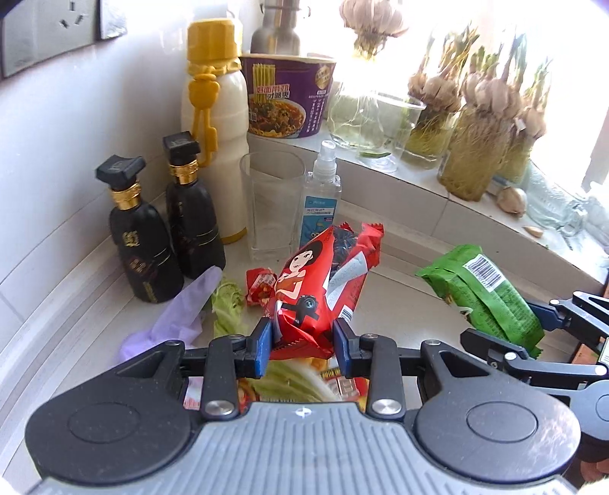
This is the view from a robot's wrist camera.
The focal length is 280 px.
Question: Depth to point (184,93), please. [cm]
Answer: ~21 cm.

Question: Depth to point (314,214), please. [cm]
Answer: ~29 cm.

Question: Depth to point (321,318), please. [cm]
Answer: ~14 cm.

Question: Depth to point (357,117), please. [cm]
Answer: ~30 cm.

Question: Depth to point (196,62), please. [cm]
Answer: ~19 cm.

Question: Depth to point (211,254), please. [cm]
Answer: ~28 cm.

